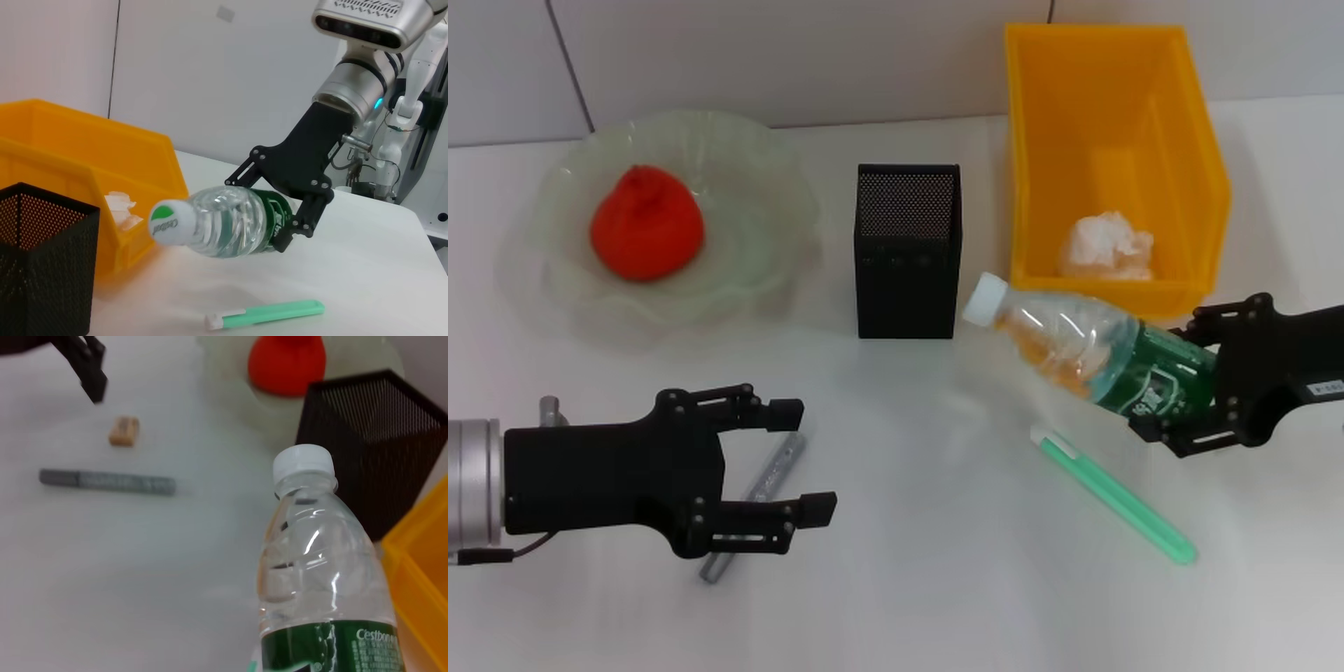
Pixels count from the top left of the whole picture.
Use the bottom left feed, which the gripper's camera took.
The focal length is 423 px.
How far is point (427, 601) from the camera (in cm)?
24.2
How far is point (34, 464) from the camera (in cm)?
38.0
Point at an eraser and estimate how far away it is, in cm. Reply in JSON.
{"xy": [123, 430], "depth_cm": 40.4}
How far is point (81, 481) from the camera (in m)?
0.356
